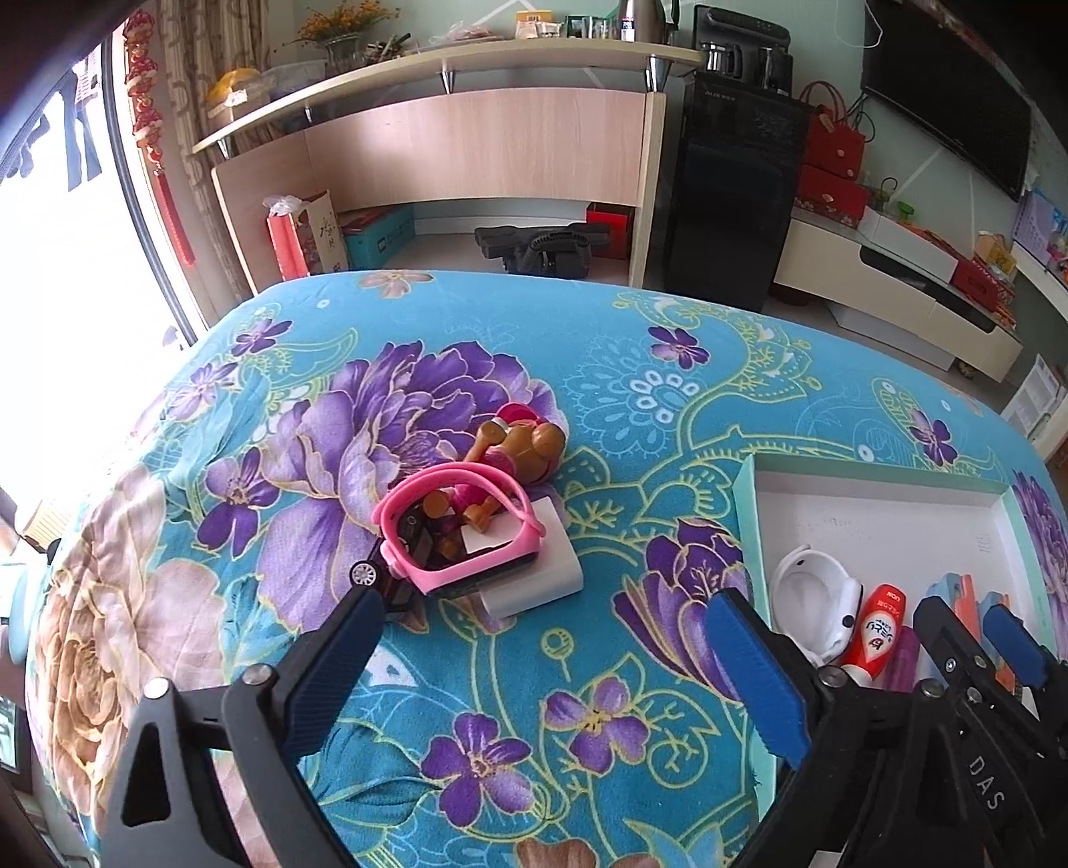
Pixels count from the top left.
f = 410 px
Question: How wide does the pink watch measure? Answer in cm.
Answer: approximately 6.2 cm

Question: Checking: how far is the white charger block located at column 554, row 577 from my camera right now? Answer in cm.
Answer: approximately 16.0 cm

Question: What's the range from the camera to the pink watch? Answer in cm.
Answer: approximately 14.6 cm

